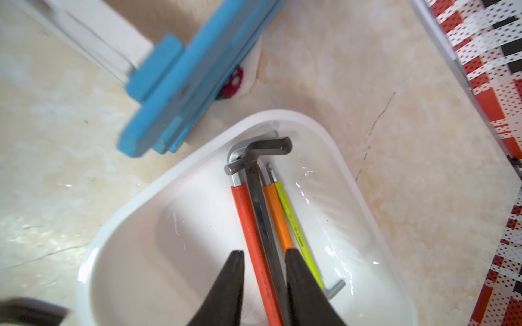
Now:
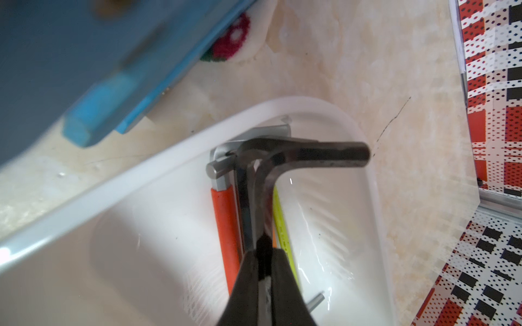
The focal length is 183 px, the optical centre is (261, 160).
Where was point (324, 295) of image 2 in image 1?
[346, 281]
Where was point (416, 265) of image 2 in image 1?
[452, 256]
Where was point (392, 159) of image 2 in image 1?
[390, 149]
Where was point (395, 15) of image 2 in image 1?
[361, 33]
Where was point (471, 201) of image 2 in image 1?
[508, 183]
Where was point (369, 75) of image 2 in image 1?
[348, 83]
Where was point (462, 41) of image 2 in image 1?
[444, 33]
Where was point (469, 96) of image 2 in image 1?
[470, 78]
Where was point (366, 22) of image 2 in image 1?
[335, 45]
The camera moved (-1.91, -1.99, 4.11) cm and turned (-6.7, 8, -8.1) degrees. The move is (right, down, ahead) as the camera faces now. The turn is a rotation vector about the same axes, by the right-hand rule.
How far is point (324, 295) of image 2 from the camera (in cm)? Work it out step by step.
Same point in image 1: (346, 281)
Lens distortion: small, but non-square pixels can throw off triangulation
Estimated depth ≈ 20.0 cm
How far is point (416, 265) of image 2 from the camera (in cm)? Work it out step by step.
Same point in image 1: (452, 256)
Lens distortion: small, but non-square pixels can throw off triangulation
Estimated depth ≈ 30.7 cm
